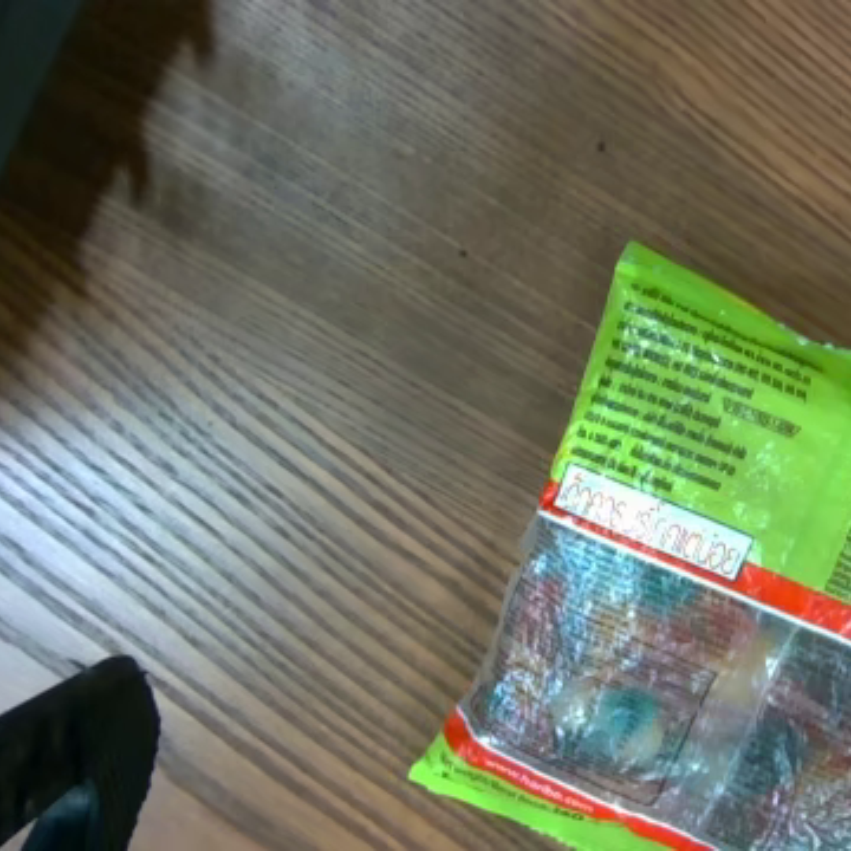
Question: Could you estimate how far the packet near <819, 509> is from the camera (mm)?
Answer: About 188 mm.

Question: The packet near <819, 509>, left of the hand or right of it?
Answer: Right.

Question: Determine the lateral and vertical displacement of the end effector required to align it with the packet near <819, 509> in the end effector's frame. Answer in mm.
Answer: 68 mm right, 28 mm down.

